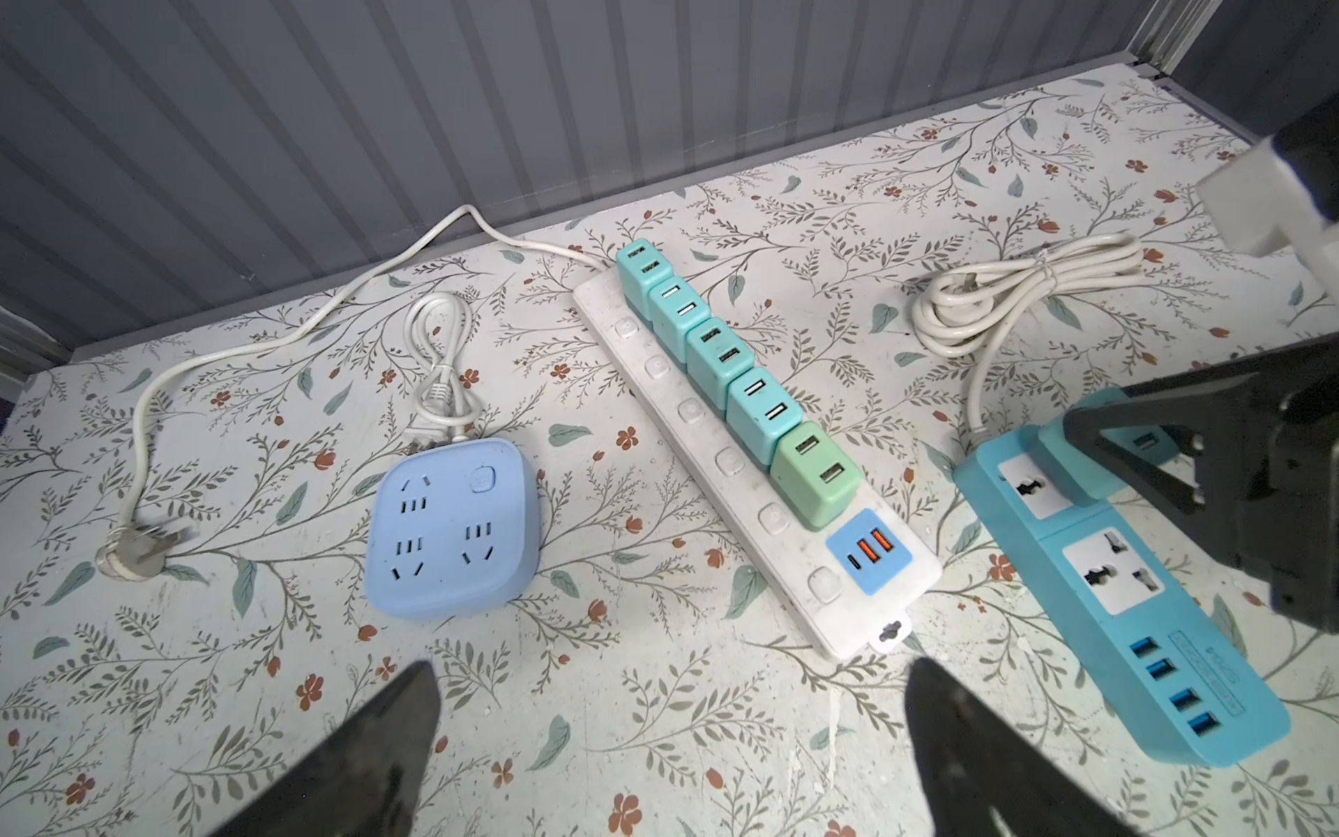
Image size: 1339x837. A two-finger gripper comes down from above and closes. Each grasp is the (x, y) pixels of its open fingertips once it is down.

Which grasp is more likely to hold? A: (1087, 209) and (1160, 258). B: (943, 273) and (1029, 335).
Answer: B

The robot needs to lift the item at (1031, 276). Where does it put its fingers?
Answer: [[953, 264], [1056, 326]]

